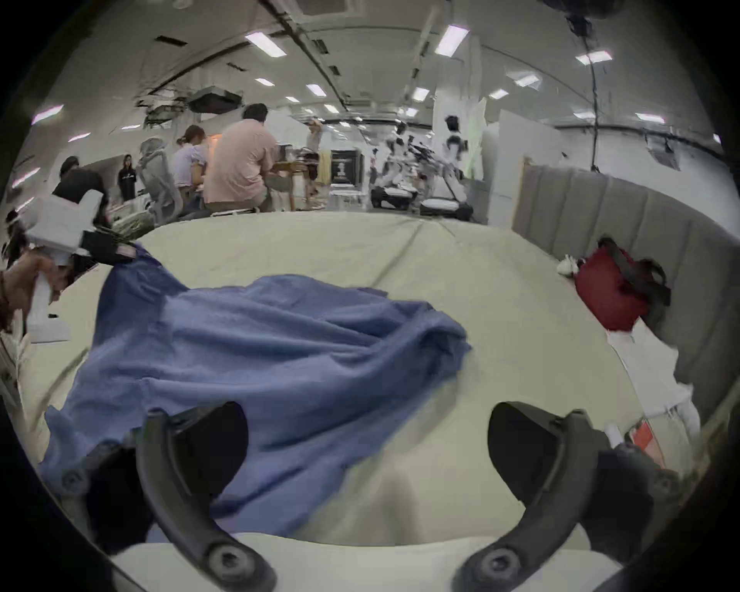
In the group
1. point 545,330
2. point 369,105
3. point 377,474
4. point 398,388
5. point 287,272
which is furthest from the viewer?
point 369,105

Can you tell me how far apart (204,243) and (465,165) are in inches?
129.37

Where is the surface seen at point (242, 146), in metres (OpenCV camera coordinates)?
(-0.796, -0.936, 1.007)

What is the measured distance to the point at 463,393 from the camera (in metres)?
0.197

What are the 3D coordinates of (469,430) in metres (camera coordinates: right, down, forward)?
(0.090, 0.121, 0.161)

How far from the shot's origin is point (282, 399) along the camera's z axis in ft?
0.577

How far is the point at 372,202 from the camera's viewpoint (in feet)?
11.452

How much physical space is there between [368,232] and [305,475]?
60.8cm

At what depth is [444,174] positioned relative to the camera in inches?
97.19

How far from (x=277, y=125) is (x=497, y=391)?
26.219ft

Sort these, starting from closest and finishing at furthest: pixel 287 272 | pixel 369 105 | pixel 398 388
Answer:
pixel 398 388 → pixel 287 272 → pixel 369 105

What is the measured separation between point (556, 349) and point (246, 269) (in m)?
0.562

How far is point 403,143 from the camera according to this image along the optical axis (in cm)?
289.8

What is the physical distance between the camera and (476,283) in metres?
0.398

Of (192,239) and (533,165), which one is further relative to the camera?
(533,165)

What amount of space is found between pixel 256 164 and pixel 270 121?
6267 millimetres

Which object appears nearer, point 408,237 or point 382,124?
point 408,237

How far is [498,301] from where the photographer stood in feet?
1.131

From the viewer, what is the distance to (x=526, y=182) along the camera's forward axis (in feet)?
2.342

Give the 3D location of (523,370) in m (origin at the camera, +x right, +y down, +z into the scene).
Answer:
(0.188, 0.091, 0.216)

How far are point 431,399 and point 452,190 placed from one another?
296.9 cm

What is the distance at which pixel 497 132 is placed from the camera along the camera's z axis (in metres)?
2.059

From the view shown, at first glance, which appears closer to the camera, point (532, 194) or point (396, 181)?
point (532, 194)
